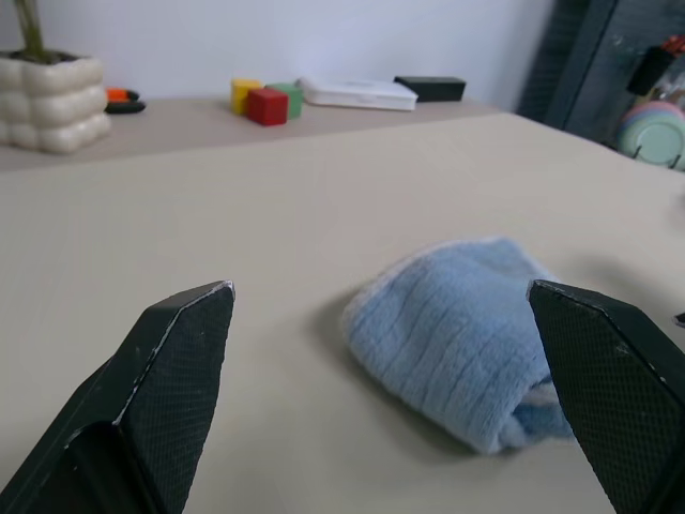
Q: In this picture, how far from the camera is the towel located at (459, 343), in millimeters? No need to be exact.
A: approx. 189 millimetres
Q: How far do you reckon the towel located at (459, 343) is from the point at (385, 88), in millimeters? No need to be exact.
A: approx. 637 millimetres
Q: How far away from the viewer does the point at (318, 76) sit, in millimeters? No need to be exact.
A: approx. 729 millimetres
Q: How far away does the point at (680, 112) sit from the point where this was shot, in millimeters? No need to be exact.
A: approx. 1117 millimetres
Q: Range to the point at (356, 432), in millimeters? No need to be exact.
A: approx. 187 millimetres
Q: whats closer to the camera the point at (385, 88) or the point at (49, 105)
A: the point at (49, 105)
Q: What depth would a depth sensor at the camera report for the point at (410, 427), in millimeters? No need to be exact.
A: approx. 194 millimetres
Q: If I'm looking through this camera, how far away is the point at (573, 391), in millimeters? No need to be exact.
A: approx. 82 millimetres
